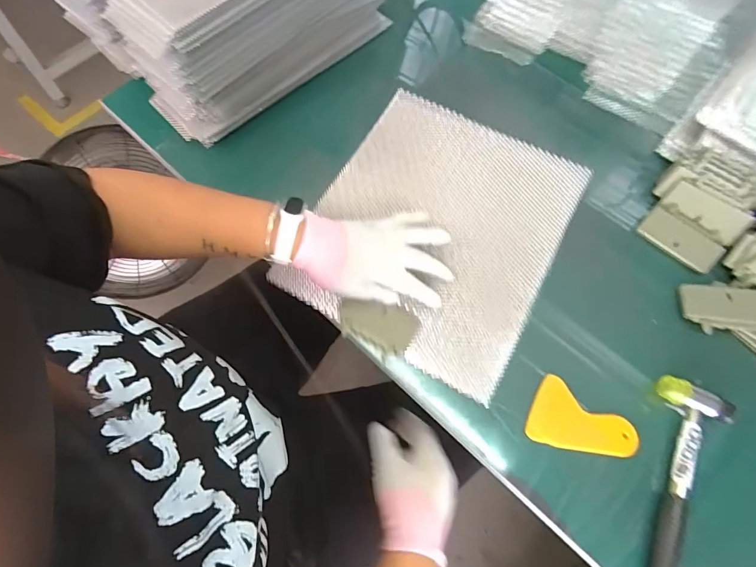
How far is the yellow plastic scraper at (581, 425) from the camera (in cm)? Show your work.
Endpoints: (531, 404), (639, 446)
True size ~ 11.8 cm
Size in the image = sqrt((639 - 531)**2 + (446 - 404)**2) = 116 px
Focal length ~ 400 px
Depth = focal length * true size / size in the image = 400 * 11.8 / 116 = 40.7 cm
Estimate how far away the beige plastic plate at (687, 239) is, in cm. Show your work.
Endpoints: (645, 216), (717, 263)
True size ~ 10.4 cm
Size in the image = sqrt((717 - 645)**2 + (263 - 216)**2) = 86 px
Depth = focal length * true size / size in the image = 400 * 10.4 / 86 = 48.4 cm
